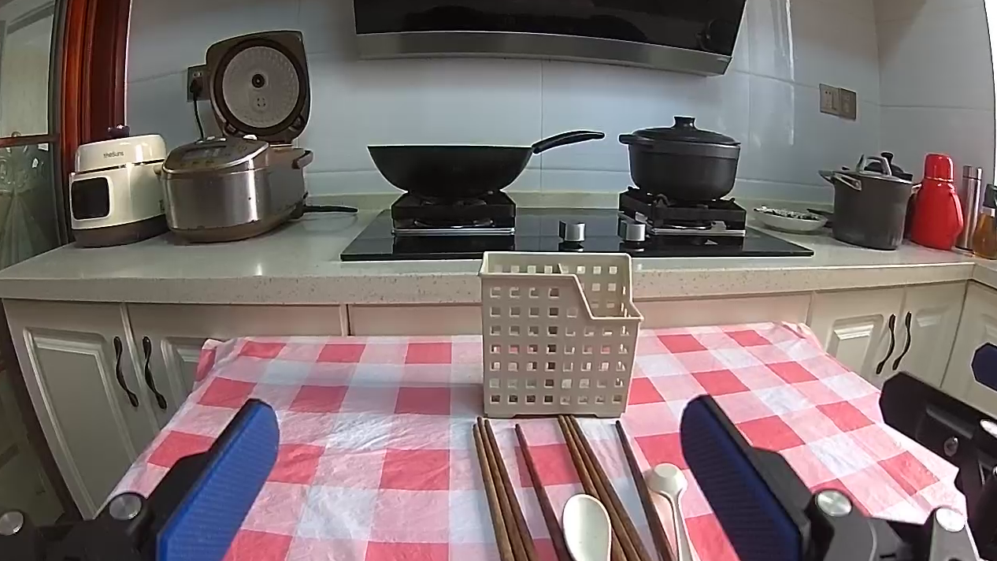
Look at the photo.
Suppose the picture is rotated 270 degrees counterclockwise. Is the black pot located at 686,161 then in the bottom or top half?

Bottom

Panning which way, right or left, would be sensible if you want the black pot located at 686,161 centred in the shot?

Right

